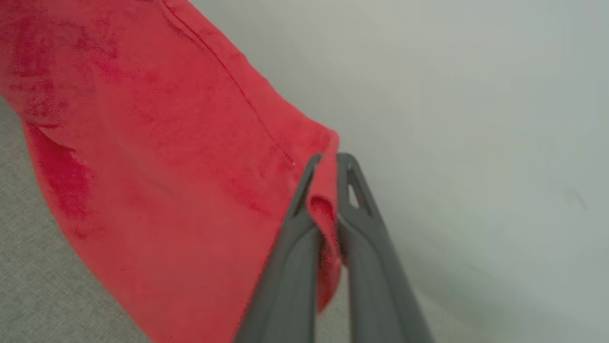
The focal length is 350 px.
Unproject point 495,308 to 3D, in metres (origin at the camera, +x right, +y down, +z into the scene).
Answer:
(0.253, 0.182, 0.455)

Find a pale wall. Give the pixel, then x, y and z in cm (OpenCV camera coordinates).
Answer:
(512, 69), at (16.6, -8.2, 26.0)

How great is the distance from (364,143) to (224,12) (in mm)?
208

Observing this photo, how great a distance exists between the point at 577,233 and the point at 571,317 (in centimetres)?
14.4

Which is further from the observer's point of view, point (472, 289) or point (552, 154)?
point (472, 289)

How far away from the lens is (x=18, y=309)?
7.66 inches

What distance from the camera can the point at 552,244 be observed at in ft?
1.140

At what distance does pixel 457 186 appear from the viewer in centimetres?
36.0

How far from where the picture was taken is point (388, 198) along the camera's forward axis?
0.420 m

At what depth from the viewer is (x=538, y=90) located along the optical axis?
261 millimetres

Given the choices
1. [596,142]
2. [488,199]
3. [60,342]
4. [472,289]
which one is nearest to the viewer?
[60,342]

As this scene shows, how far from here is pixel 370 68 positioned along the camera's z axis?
32.2cm

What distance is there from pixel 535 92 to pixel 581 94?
0.104ft

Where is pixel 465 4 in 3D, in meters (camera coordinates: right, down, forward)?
(0.123, -0.128, 0.248)

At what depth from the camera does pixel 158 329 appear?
20.7cm

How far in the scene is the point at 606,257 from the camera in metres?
0.325

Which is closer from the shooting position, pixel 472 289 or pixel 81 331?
pixel 81 331

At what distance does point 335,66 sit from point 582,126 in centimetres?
22.1
